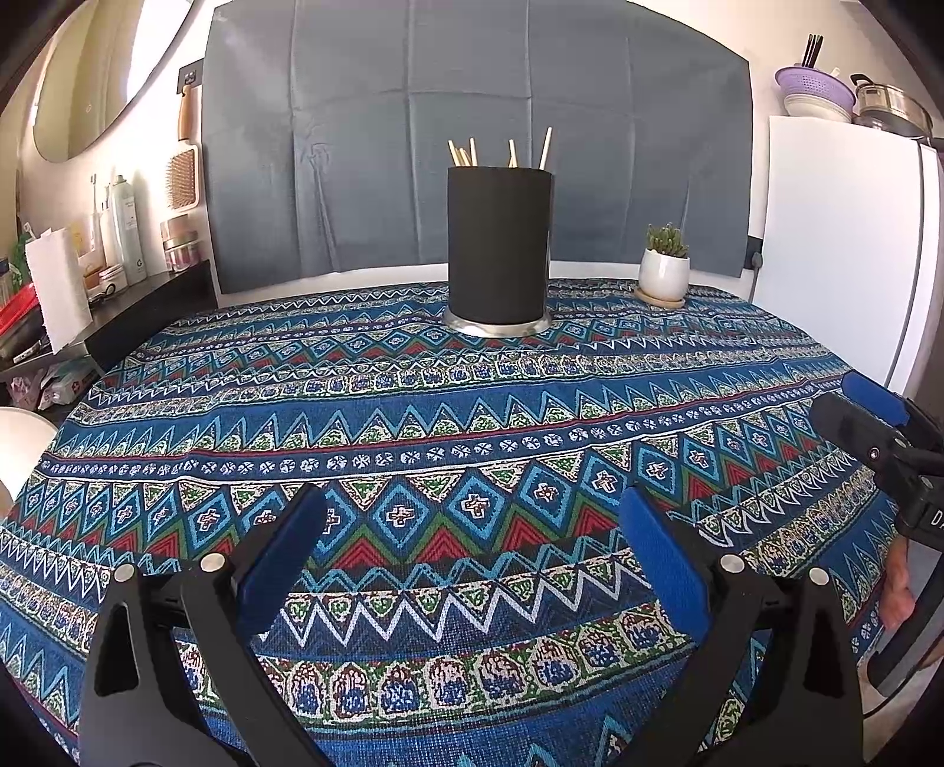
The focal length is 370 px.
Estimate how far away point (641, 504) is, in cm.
9.4
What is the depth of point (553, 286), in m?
0.500
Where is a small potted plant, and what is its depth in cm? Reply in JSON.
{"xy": [664, 270], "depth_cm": 44.2}
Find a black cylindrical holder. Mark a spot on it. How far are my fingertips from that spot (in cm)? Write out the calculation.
Where the fingertips would meet: pixel (469, 479), depth ≈ 13.1 cm
Black cylindrical holder: pixel (500, 209), depth ≈ 29.5 cm
Ahead = object depth − fingertip depth = 29.5 − 13.1 = 16.4 cm
Right of the fingertips ≈ 2.6 cm
Down from the fingertips ≈ -18.9 cm
Straight-line distance = √(ahead² + right² + down²) = √(16.4² + 2.6² + (-18.9)²) = 25.2 cm
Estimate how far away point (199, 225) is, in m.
0.475
